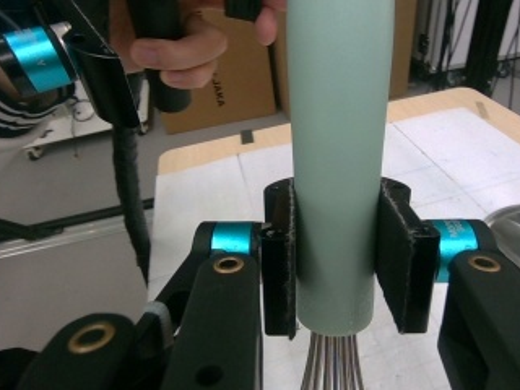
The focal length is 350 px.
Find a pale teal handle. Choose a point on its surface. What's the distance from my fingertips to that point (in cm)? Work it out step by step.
Where the fingertips would meet: at (324, 215), depth: about 11.2 cm
Pale teal handle: at (338, 28), depth: about 7.3 cm
Ahead = object depth - fingertip depth = 7.3 - 11.2 = -3.9 cm
Right of the fingertips: about 0.0 cm
Down from the fingertips: about -4.1 cm
Straight-line distance = sqrt(ahead^2 + right^2 + down^2) = sqrt((-3.9)^2 + 0.0^2 + (-4.1)^2) = 5.7 cm
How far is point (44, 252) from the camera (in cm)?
138.2
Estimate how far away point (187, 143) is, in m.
1.967
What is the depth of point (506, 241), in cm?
35.5
